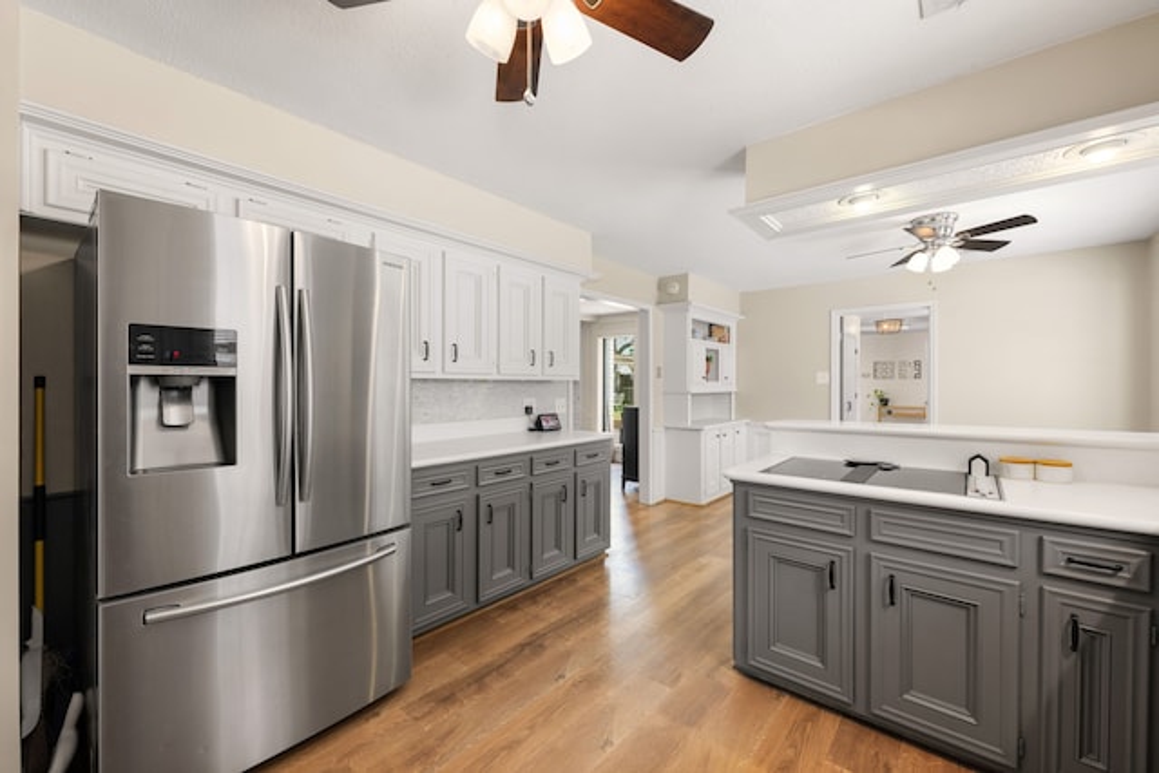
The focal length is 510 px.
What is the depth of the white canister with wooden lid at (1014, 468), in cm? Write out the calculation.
Edges: (998, 467), (1034, 469)
True size ≈ 14.9 cm
Size in pixels = √((1034 − 998)² + (469 − 467)²) = 36 px
Distance = focal length × true size ÷ size in pixels = 510 × 14.9 ÷ 36 = 211.1 cm
